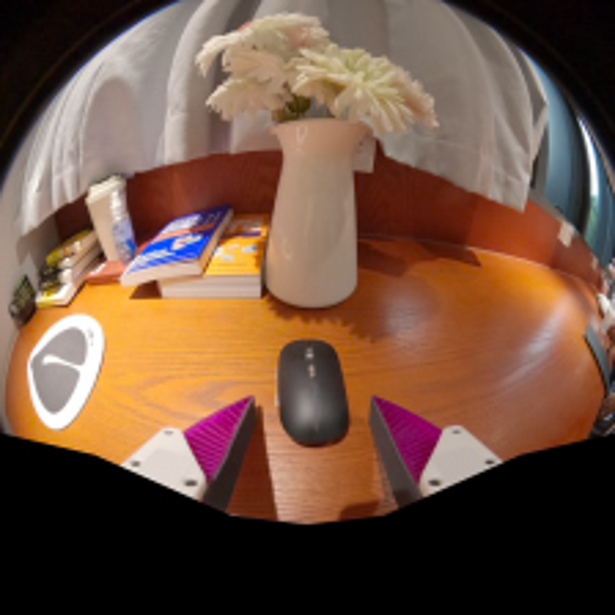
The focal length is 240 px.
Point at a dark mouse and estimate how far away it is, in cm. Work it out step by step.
Position in the image: (314, 391)
Edge pixels: (278, 393), (344, 393)
Apparent size = 344 - 278 = 66 px
Actual size ≈ 5.4 cm
Depth = focal length × actual size / apparent size = 240 × 5.4 / 66 = 19.6 cm
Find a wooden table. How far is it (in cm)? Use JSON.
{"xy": [468, 330], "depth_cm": 28.4}
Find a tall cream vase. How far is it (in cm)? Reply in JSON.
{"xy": [314, 212], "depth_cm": 24.5}
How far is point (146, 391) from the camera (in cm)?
19.7
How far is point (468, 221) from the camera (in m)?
0.467
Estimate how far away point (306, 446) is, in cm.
17.6
